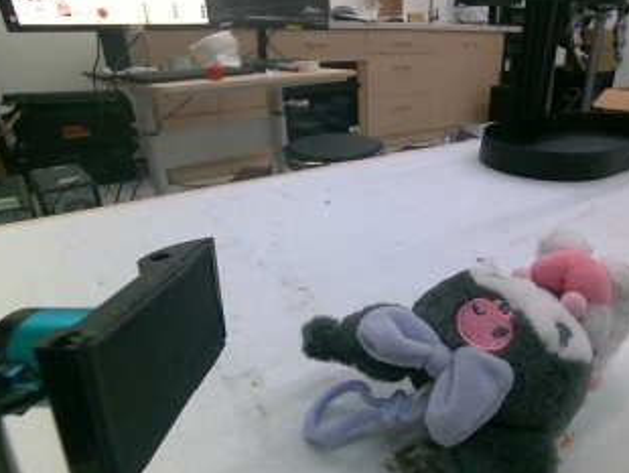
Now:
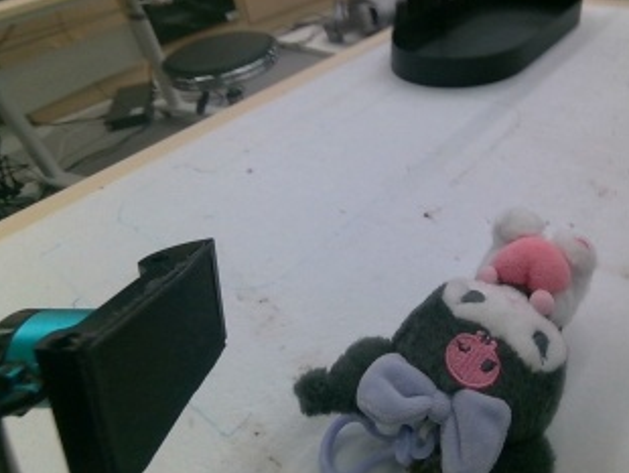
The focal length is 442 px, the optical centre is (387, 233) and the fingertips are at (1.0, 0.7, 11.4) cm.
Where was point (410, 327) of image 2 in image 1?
[429, 293]
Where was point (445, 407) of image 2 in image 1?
[444, 358]
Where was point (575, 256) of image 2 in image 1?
[619, 277]
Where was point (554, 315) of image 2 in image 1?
[587, 323]
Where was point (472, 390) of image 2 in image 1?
[476, 348]
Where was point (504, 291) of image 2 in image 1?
[535, 285]
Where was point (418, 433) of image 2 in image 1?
[412, 398]
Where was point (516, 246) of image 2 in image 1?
[556, 253]
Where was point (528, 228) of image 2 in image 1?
[573, 244]
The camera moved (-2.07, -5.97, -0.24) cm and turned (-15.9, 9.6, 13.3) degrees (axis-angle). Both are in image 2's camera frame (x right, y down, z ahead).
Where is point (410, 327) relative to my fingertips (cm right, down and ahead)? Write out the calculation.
Match in image 1: (429, 293)
Lens distortion: small
Without the rotation = (429, 293) rotated by (15.9, -9.6, -13.3) degrees = (353, 168)
Shift in y = 168 − 327 = -159 px
Pixels from centre = 168 − 233 = -65 px
Depth = (focal length × move down − pixels from centre × move ahead) ÷ shift = (442 × (-5.97) − (-65) × (-0.24)) ÷ (-159) = (-2638.74 − 15.6) ÷ (-159) = -2654.34 ÷ (-159) = 16.7 cm
Right of the camera = (x − centre x) × depth ÷ focal length = (410 − 387) × 16.7 ÷ 442 = 0.9 cm
Down from the camera = (y − centre y) × depth ÷ focal length = (327 − 233) × 16.7 ÷ 442 = 3.6 cm
Offset = (right, down, depth) − fingertips = (0.9, 3.6, 16.7) − (1.0, 0.7, 11.4) = (-0.1, 2.9, 5.3) cm
Is that point where the fingertips would close? no
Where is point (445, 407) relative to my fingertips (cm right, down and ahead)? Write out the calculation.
Match in image 1: (444, 358)
Lens distortion: small
Without the rotation = (444, 358) rotated by (15.9, -9.6, -13.3) degrees = (381, 225)
Shift in y = 225 − 407 = -182 px
Pixels from centre = 225 − 233 = -8 px
Depth = (focal length × move down − pixels from centre × move ahead) ÷ shift = (442 × (-5.97) − (-8) × (-0.24)) ÷ (-182) = (-2638.74 − 1.92) ÷ (-182) = -2640.66 ÷ (-182) = 14.5 cm
Right of the camera = (x − centre x) × depth ÷ focal length = (445 − 387) × 14.5 ÷ 442 = 1.9 cm
Down from the camera = (y − centre y) × depth ÷ focal length = (407 − 233) × 14.5 ÷ 442 = 5.7 cm
Offset = (right, down, depth) − fingertips = (1.9, 5.7, 14.5) − (1.0, 0.7, 11.4) = (0.9, 5.0, 3.1) cm
Is that point where the fingertips would close? no
